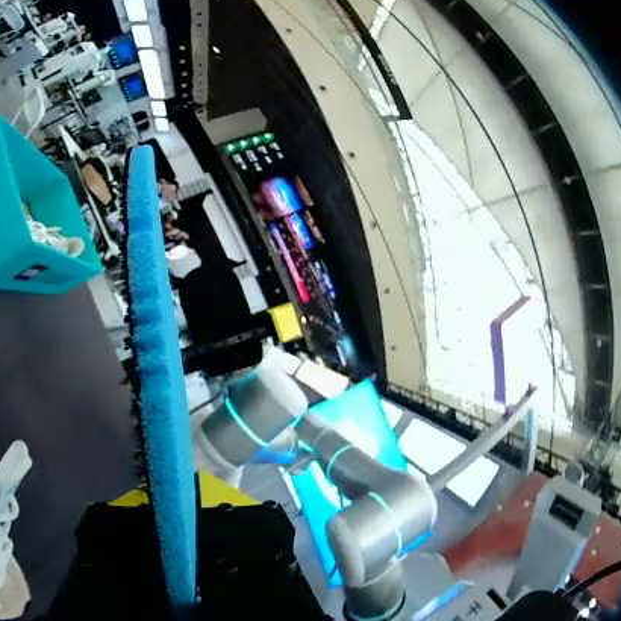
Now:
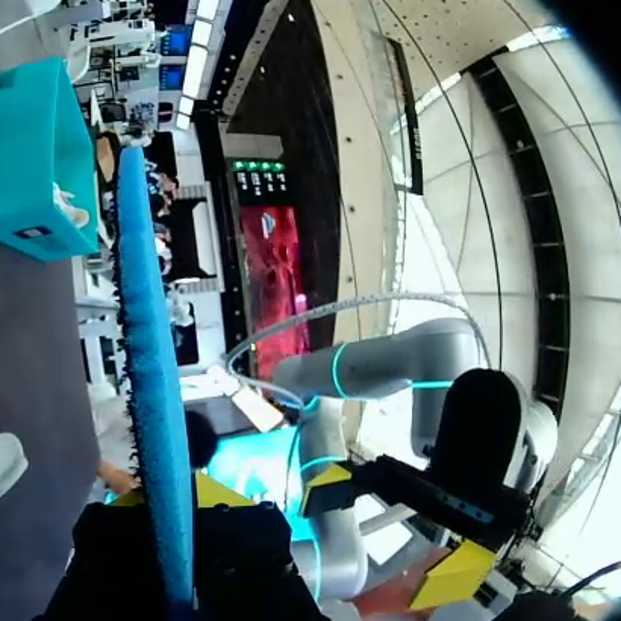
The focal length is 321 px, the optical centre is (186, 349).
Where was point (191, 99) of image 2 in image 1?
[161, 100]
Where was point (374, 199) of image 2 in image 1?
[369, 138]
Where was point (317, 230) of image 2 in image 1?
[327, 187]
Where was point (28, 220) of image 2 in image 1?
[20, 263]
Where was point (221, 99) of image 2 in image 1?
[189, 90]
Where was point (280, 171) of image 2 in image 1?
[272, 141]
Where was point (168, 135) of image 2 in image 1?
[153, 142]
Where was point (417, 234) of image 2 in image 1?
[421, 159]
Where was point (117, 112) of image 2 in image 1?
[94, 137]
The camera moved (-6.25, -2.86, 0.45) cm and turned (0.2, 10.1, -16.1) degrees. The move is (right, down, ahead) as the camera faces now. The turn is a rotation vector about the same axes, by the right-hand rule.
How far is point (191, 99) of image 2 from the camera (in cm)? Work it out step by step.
Same point in image 1: (161, 100)
Lens distortion: too large to triangulate
Depth ≈ 570.8 cm
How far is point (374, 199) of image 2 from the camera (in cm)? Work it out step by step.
Same point in image 1: (369, 138)
Lens distortion: too large to triangulate
Depth ≈ 455.5 cm
